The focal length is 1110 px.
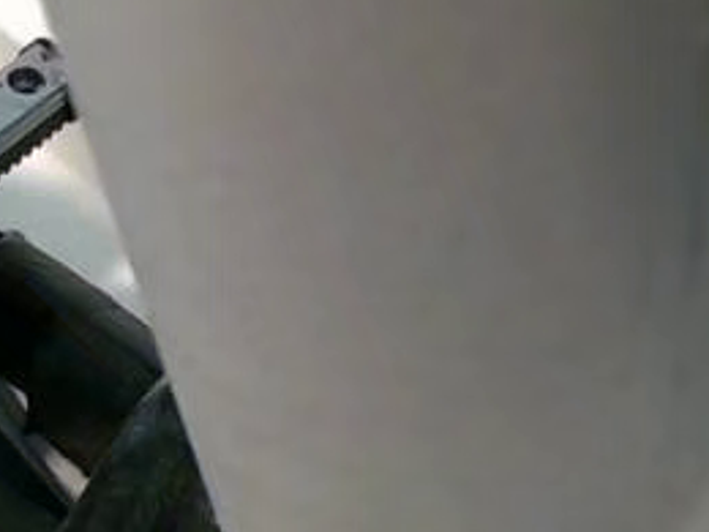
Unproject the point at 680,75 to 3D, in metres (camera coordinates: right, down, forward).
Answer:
(0.013, -0.008, 0.044)

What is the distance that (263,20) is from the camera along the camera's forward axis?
4.3 cm

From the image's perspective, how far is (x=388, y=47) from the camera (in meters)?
0.04

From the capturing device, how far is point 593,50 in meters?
0.04

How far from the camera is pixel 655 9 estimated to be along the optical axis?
4.2 centimetres

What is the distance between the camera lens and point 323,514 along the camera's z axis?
0.05 m

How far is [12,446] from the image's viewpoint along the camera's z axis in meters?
0.14

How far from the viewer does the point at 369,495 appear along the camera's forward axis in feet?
0.17

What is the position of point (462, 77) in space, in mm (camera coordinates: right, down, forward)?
(4, -7, 43)

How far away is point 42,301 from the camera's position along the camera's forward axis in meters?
0.14

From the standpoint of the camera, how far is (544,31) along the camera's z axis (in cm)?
4.2
